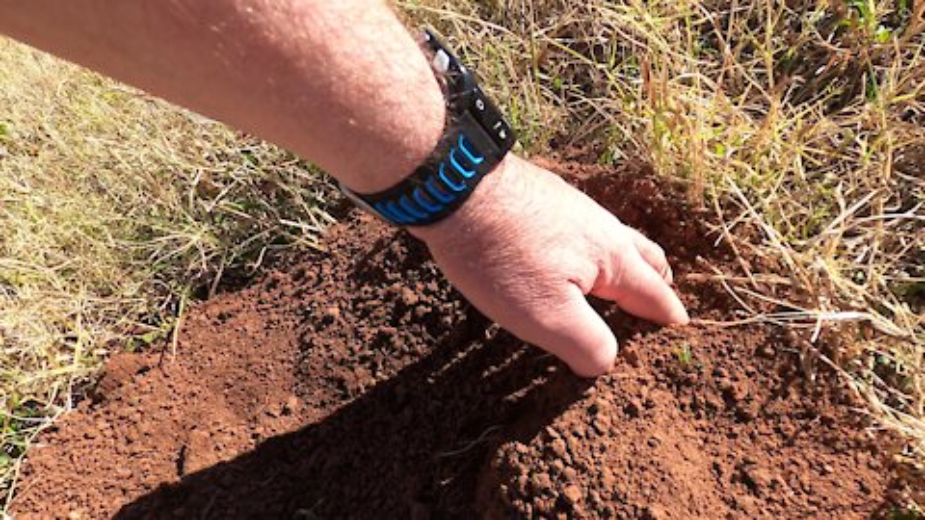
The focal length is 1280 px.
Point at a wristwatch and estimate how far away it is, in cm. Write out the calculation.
Position in the image: (451, 151)
Endpoints: (409, 224), (476, 81)
Span in pixels = √((476 − 409)² + (224 − 81)²) = 158 px
Physical span ≈ 8.0 cm
Depth = focal length × physical span / span in pixels = 1280 × 8.0 / 158 = 64.8 cm
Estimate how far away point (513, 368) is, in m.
0.793
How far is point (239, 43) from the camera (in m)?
0.569
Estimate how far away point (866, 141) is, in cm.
83.3
